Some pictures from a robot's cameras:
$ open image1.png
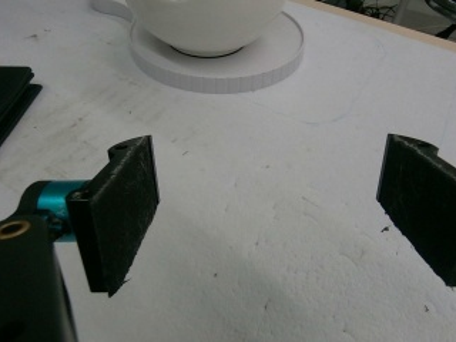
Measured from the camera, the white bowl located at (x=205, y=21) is 21.9 centimetres away.
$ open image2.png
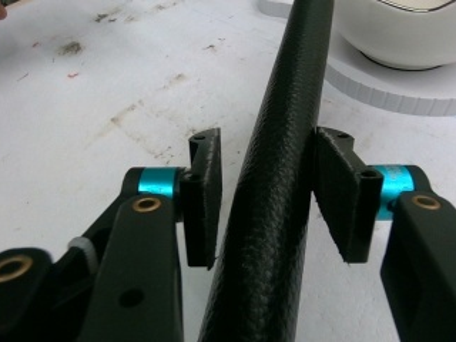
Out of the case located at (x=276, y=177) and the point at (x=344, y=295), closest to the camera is the case located at (x=276, y=177).
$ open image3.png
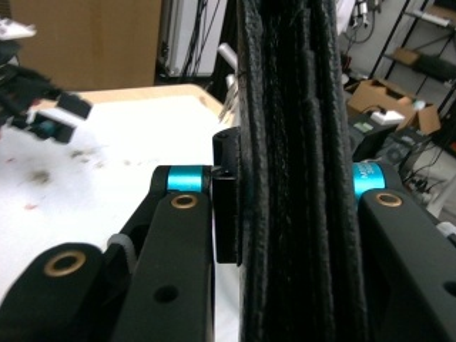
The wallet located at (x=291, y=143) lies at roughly 6.8 centimetres from the camera.
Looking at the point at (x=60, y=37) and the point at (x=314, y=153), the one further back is the point at (x=60, y=37).
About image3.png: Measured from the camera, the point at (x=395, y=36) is 298.9 centimetres away.
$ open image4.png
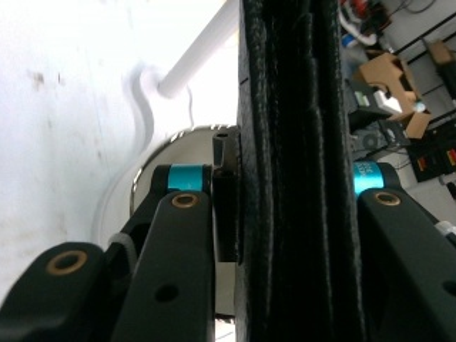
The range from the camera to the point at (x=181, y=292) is 5.2 centimetres.
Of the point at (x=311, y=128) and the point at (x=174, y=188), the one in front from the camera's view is the point at (x=311, y=128).
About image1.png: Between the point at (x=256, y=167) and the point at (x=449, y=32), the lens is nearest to the point at (x=256, y=167).
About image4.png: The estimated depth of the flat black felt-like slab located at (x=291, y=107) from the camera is 6.7 centimetres.
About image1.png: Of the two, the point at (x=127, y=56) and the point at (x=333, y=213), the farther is the point at (x=127, y=56).
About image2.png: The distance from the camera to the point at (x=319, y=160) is 10.8 centimetres.
